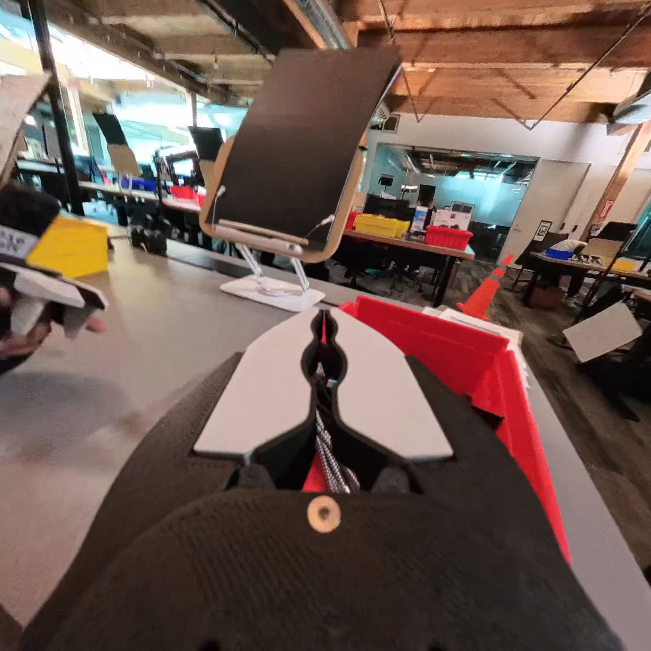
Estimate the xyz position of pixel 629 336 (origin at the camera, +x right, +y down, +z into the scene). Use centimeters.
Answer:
(202.4, 7.3, 181.7)

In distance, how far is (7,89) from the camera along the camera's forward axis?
1.014 m

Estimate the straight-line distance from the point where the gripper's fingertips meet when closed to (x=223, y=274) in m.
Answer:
0.680

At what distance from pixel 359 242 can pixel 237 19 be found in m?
2.721

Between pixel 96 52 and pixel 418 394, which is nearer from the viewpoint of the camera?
pixel 418 394

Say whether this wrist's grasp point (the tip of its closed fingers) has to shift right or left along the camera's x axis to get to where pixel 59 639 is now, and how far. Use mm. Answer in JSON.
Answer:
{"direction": "left", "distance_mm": 37}

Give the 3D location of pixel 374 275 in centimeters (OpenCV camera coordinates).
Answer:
(71.6, -73.5, 401.7)

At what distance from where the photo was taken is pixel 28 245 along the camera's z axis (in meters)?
0.314

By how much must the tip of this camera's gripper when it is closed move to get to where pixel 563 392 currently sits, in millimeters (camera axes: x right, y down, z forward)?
(1611, 458, 1702)

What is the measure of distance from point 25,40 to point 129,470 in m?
7.713

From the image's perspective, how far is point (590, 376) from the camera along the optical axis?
209.3 centimetres

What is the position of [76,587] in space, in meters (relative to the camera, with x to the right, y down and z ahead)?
(-0.040, 0.043, 0.044)

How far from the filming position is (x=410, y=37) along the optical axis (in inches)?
167.82

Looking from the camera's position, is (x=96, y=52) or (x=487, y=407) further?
(x=96, y=52)

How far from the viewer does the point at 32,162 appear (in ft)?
10.988

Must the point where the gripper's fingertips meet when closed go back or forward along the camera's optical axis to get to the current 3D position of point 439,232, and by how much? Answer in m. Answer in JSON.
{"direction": "forward", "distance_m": 1.575}

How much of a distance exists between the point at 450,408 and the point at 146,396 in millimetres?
338

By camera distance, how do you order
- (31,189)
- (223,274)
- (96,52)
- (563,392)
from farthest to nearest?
1. (96,52)
2. (563,392)
3. (223,274)
4. (31,189)

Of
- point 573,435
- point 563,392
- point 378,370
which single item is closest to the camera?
point 378,370

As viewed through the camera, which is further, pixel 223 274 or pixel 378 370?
pixel 223 274

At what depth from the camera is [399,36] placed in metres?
4.309

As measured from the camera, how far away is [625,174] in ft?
15.407

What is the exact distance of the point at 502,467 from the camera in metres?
0.063

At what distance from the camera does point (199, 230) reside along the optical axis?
2740mm

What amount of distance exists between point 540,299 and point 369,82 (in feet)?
14.091

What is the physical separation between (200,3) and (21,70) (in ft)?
10.410

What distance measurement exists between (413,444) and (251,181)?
622 mm
